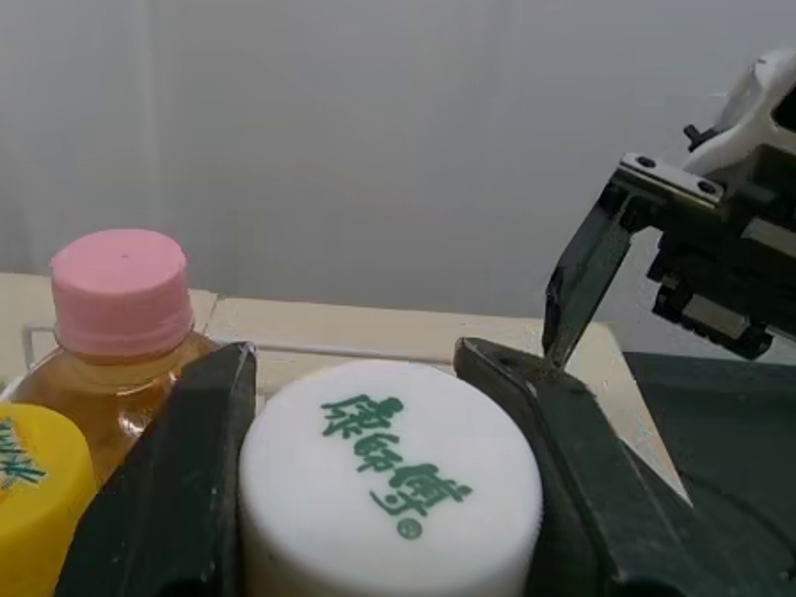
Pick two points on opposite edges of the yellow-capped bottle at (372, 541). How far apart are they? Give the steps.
Actual size: about 2.7 cm
Opposite edges: (244, 541), (533, 541)
Size in the image = 533 - 244 = 289 px
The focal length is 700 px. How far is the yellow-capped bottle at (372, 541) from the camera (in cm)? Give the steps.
Depth = focal length * actual size / size in the image = 700 * 2.7 / 289 = 6.5 cm
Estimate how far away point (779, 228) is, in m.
0.189
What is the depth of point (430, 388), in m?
0.080
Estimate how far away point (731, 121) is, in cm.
21.9
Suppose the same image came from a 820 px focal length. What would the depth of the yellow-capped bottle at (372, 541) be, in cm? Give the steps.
Depth = focal length * actual size / size in the image = 820 * 2.7 / 289 = 7.7 cm
